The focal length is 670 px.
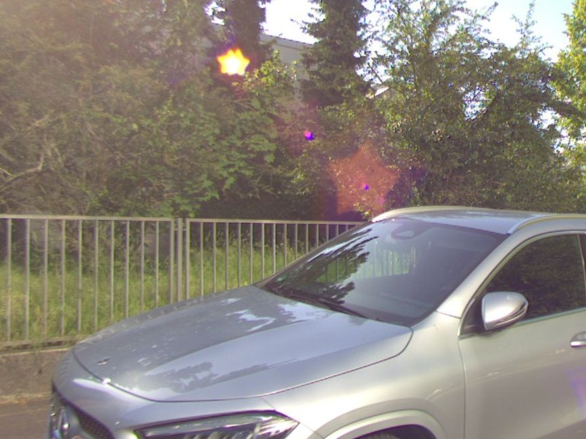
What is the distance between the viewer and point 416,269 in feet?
15.4

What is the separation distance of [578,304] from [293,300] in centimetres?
151

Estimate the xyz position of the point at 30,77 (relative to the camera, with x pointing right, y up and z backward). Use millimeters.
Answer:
(-3298, 1768, -9580)

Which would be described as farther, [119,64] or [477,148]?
[477,148]

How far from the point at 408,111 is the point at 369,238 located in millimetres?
8890

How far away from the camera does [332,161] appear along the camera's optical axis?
1281cm

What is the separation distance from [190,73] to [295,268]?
5906 millimetres

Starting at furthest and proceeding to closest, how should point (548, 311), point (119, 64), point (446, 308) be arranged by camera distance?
point (119, 64)
point (446, 308)
point (548, 311)

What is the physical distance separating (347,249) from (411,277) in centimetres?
66

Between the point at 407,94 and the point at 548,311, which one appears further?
the point at 407,94

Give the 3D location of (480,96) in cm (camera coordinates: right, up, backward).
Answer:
(323, 206, -1123)

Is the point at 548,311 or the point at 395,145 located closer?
the point at 548,311

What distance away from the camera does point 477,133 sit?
39.2ft

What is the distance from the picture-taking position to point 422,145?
13092 millimetres

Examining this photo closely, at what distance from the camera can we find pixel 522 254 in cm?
298

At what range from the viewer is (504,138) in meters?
12.9

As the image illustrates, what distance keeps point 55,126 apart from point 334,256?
5601 mm

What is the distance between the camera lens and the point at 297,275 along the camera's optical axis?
4.08 metres

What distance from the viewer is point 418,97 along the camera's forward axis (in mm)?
12090

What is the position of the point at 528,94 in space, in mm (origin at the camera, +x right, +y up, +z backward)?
(4323, 2223, -11835)

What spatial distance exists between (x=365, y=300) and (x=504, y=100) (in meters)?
8.75

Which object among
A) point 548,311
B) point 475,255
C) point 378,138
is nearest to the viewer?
point 475,255

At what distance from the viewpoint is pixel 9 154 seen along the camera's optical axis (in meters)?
9.24
